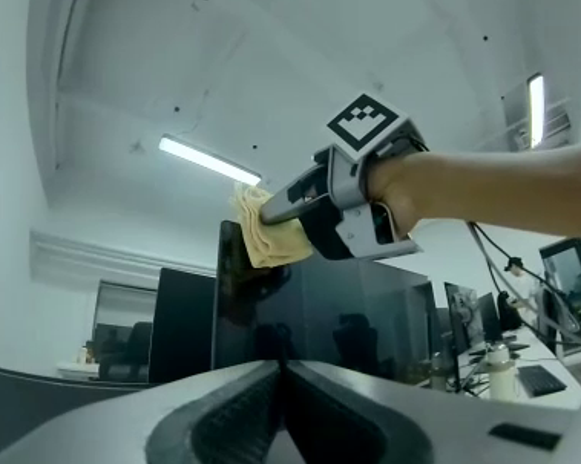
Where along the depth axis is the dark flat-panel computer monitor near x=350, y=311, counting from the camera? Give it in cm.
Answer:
36.5
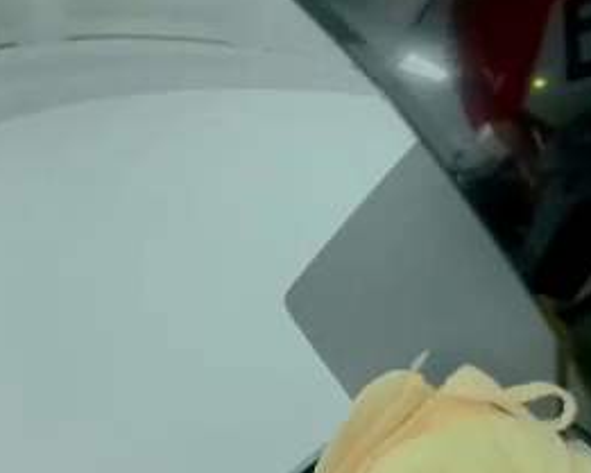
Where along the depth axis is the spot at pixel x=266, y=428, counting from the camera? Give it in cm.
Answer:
99.2
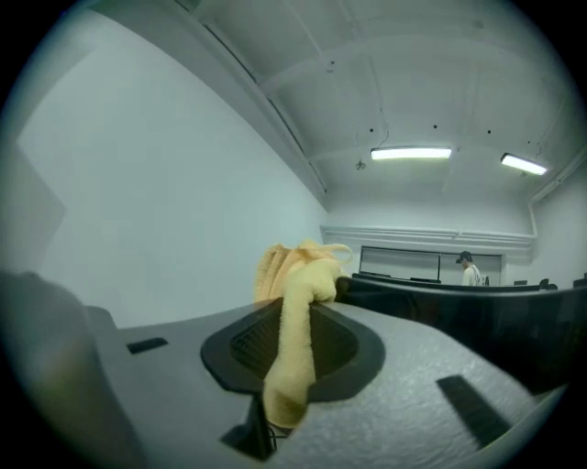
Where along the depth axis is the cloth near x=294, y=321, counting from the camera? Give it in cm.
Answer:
9.2
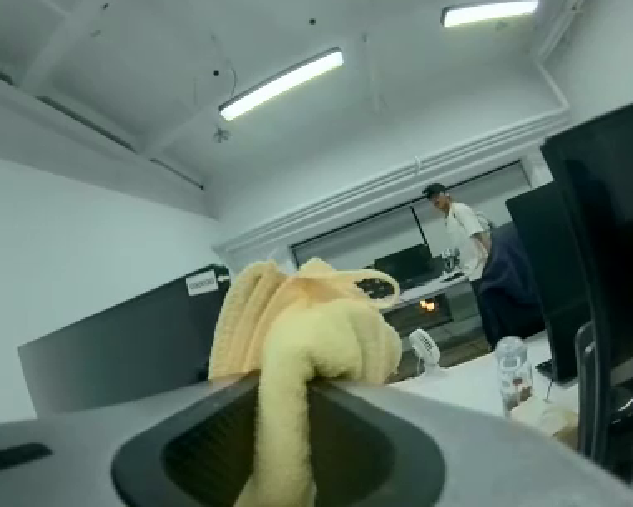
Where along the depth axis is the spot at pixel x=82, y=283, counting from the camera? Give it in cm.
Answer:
131.4
